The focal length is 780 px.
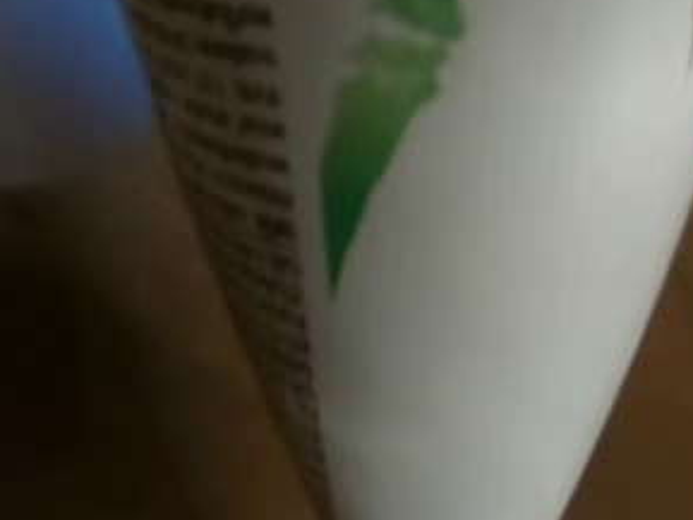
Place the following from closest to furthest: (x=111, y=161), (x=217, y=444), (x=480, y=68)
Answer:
(x=480, y=68), (x=111, y=161), (x=217, y=444)

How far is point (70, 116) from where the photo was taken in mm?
162

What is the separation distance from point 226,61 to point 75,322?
12.3 centimetres

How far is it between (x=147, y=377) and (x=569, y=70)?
145 millimetres

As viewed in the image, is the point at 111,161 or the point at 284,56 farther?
the point at 111,161

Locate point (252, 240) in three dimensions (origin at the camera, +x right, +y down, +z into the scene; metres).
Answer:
(-0.007, -0.002, 0.064)

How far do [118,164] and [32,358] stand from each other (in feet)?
0.139

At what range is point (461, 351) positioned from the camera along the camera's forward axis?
0.061 metres

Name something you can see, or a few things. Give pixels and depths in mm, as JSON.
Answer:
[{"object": "white tube", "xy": [459, 271], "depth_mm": 58}]

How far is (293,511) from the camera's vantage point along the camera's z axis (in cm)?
20.8

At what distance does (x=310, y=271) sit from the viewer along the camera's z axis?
62 millimetres

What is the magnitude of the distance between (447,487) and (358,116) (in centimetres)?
3.3

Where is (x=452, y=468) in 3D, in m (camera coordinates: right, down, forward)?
(0.009, 0.018, 0.066)

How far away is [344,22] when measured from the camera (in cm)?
5.1

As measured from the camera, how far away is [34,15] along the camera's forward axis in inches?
6.05

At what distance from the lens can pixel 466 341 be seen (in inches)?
2.40

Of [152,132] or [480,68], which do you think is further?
[152,132]

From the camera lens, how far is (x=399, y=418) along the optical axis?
0.213 feet
